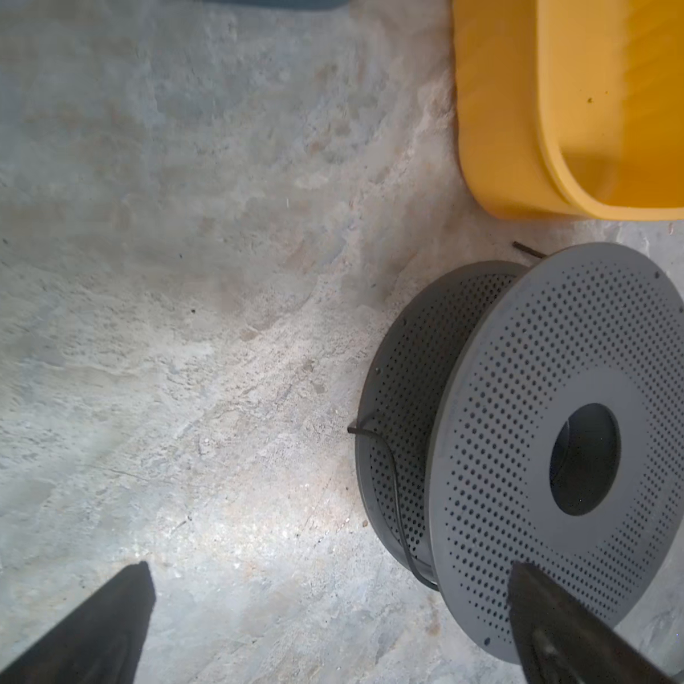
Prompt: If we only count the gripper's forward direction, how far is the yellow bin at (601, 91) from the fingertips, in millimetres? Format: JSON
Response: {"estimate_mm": 241}

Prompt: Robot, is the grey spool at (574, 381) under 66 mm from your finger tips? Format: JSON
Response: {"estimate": false}

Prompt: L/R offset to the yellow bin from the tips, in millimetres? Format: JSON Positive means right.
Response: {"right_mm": 185}

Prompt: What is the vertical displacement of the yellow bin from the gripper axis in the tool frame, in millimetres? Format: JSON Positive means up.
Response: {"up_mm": 126}

